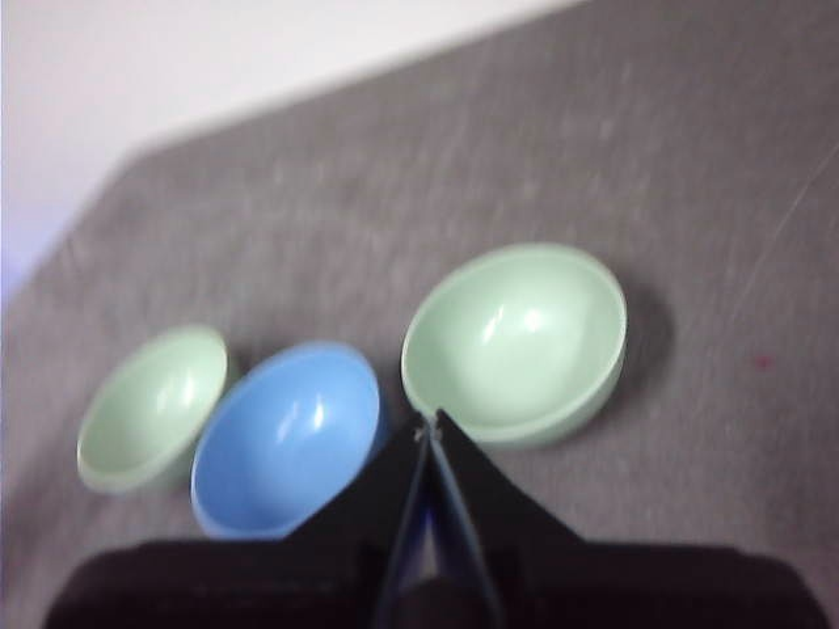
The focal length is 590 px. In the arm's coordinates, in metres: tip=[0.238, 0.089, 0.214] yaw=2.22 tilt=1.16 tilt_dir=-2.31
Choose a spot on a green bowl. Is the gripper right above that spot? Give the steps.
Green bowl: pixel (517, 340)
Where the gripper would land: below the image
Error right in the image ≈ -0.016 m
Error up in the image ≈ 0.189 m
Image right, in the arm's axes = (cos(yaw), sin(yaw)) = (cos(2.22), sin(2.22)) = (-0.605, 0.797)
Image up, in the arm's axes = (-sin(yaw), cos(yaw)) = (-0.797, -0.605)
Move = error right · image right + error up · image up = -0.016 · (-0.605, 0.797) + 0.189 · (-0.797, -0.605) = (-0.141, -0.127) m
Target = tip + move = (0.238, 0.089) + (-0.141, -0.127) = (0.097, -0.038) m
Length of the move = √((-0.141)² + (-0.127)²) = 0.190 m
Lined up (within 0.02 m)? 0.190 ≥ 0.02, so no
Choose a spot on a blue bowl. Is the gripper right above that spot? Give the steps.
Blue bowl: pixel (298, 426)
Where the gripper would land: below the image
Error right in the image ≈ -0.186 m
Error up in the image ≈ 0.164 m
Image right, in the arm's axes = (cos(yaw), sin(yaw)) = (cos(2.22), sin(2.22)) = (-0.605, 0.797)
Image up, in the arm's axes = (-sin(yaw), cos(yaw)) = (-0.797, -0.605)
Move = error right · image right + error up · image up = -0.186 · (-0.605, 0.797) + 0.164 · (-0.797, -0.605) = (-0.018, -0.247) m
Target = tip + move = (0.238, 0.089) + (-0.018, -0.247) = (0.220, -0.158) m
Length of the move = √((-0.018)² + (-0.247)²) = 0.248 m
Lined up (within 0.02 m)? 0.248 ≥ 0.02, so no
